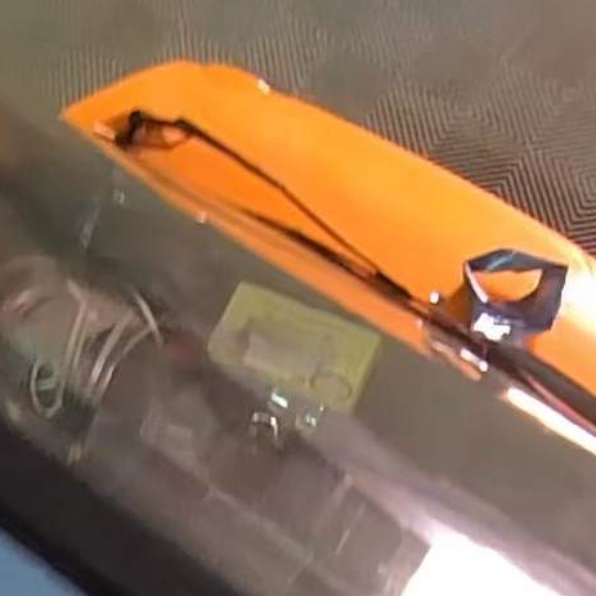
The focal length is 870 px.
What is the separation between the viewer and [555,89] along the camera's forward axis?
2.786 m

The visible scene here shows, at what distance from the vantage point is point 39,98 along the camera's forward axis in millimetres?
2235

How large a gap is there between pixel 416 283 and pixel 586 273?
0.256 metres

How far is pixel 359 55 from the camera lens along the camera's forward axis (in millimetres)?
2595

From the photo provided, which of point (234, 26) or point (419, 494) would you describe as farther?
point (234, 26)

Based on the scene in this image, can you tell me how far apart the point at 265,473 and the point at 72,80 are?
170.1cm

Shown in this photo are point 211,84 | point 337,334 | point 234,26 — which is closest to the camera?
point 337,334

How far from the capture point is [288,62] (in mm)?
2546

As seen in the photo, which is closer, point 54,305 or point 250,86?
point 54,305

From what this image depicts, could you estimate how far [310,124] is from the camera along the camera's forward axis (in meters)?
1.415

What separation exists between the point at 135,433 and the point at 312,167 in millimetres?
492

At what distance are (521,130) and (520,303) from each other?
5.105 ft

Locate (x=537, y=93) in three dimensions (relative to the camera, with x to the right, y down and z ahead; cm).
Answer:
(74.2, -63.3, 274.5)

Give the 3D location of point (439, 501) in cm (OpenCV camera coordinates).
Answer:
(11.8, 17.0, 72.0)

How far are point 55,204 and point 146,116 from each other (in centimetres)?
22.9

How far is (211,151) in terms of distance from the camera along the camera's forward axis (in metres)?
1.198

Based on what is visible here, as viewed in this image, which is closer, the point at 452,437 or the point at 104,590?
the point at 104,590

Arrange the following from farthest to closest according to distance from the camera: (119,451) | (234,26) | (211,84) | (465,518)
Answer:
1. (234,26)
2. (211,84)
3. (119,451)
4. (465,518)

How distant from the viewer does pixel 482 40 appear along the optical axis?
267.6 centimetres

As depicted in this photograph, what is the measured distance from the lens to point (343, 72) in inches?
101.88

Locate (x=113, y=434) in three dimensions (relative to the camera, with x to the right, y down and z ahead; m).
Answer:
(-0.223, 0.165, 1.047)

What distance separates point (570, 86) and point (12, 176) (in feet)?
6.857

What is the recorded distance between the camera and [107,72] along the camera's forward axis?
2453 mm
